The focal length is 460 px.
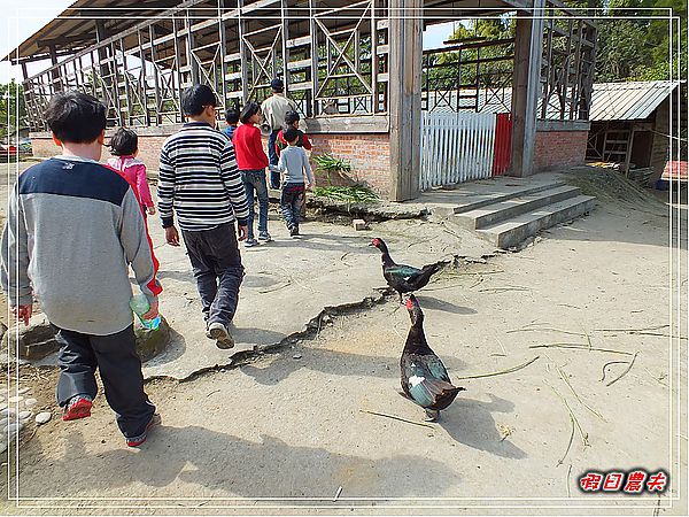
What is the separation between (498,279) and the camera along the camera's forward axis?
5285 mm

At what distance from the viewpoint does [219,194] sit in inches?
133

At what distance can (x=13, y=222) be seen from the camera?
2.19 meters

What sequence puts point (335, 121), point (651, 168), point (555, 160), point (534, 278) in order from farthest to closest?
point (651, 168) > point (555, 160) > point (335, 121) > point (534, 278)

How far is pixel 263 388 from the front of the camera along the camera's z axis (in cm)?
309

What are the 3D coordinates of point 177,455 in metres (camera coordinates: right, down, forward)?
(-0.90, 1.06, 2.47)

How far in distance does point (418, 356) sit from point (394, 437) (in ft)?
1.63

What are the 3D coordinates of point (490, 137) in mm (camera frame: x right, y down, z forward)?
(3162, -2617, 9906)

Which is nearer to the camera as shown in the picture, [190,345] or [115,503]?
[115,503]

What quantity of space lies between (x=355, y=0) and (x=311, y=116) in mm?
3706

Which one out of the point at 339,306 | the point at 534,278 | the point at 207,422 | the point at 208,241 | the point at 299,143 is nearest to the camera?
the point at 207,422

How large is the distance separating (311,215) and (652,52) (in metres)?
29.2

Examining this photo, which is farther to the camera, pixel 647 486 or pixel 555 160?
pixel 555 160

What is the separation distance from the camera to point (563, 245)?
6.82 meters

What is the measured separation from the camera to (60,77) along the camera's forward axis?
18594 mm

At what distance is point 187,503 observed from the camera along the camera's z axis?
7.14 ft

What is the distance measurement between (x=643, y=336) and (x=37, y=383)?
4715 millimetres

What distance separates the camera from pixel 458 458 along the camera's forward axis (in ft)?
8.06

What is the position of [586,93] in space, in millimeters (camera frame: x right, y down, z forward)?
(6938, -4730, 13164)

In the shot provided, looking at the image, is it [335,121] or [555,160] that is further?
[555,160]

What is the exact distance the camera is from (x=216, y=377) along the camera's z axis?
3.21 m

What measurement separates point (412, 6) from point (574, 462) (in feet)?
22.3

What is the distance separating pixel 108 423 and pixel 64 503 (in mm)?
593
